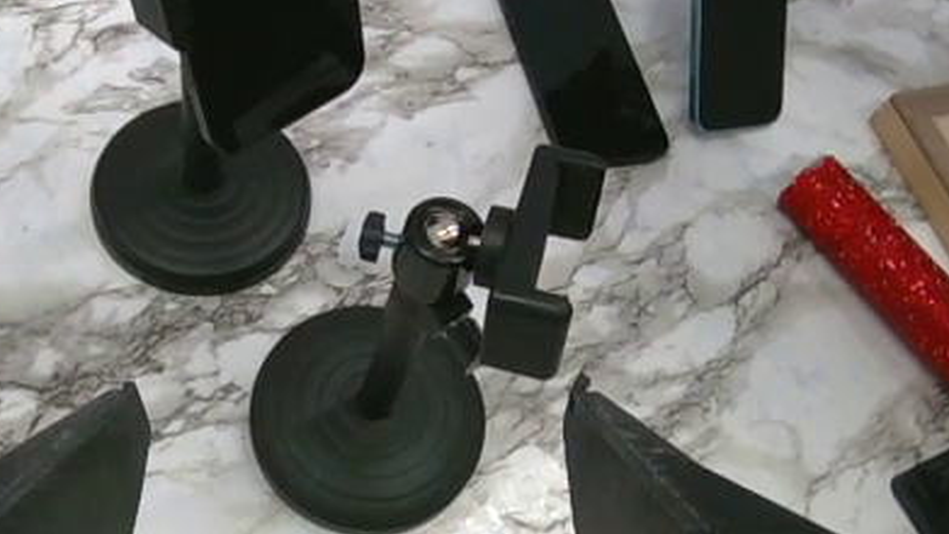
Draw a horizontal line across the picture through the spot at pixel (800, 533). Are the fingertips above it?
Yes.

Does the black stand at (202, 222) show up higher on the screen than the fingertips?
Yes.

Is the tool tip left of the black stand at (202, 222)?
no

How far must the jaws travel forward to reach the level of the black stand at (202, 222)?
0.252m or so.

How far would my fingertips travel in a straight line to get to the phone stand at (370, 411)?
approx 0.286m

